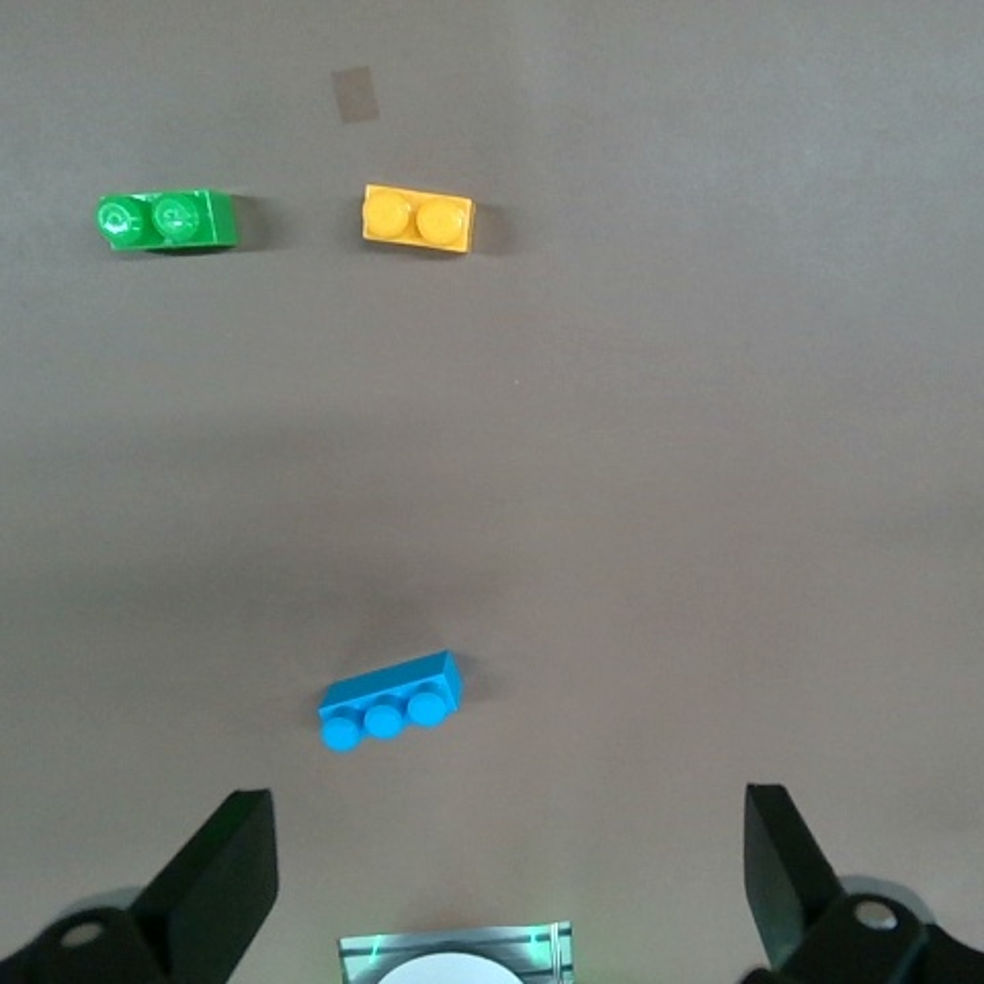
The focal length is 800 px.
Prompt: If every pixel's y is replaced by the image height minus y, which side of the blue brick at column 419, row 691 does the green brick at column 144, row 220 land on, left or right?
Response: Left.

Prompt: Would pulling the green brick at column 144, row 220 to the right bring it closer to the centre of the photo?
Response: Yes.

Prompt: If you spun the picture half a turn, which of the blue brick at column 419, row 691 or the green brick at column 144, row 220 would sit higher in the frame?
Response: The blue brick.

